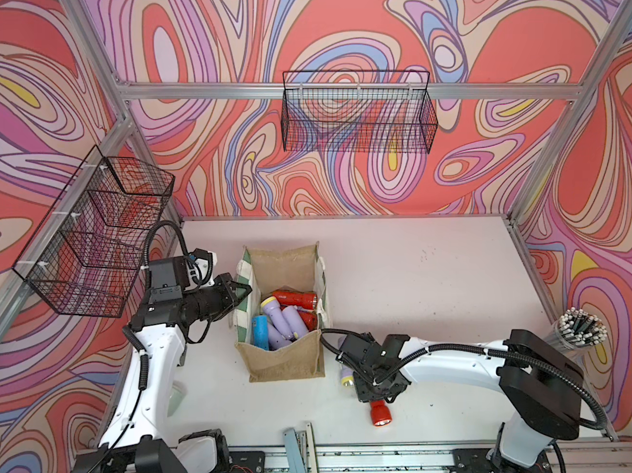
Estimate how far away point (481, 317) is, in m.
0.986
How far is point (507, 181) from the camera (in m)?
1.161
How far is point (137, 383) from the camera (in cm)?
45.8
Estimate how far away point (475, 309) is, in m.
1.002
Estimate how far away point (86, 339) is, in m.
0.820
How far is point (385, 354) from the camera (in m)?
0.632
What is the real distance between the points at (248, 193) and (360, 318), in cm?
56.2
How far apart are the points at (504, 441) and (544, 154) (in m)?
0.835
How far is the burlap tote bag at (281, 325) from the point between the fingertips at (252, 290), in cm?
15.2
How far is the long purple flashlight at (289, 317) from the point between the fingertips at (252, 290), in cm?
14.2
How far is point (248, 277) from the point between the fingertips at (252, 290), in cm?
3.6
